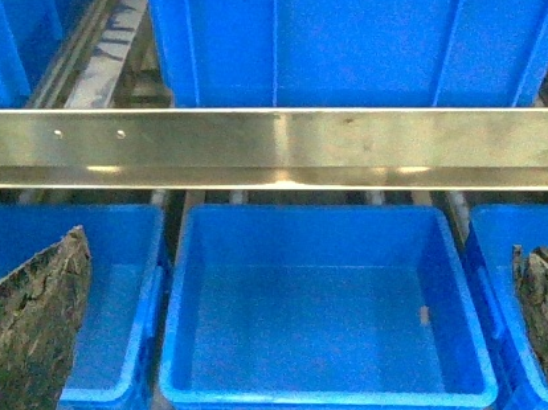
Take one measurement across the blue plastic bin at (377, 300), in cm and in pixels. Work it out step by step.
Physical size ≈ 42.8 cm
Opposite edges: (167, 323), (478, 325)
Size in the image = √((478 − 167)² + (325 − 323)²) = 311 px
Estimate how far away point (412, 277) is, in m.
0.879
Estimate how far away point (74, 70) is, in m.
0.529
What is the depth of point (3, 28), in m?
0.448
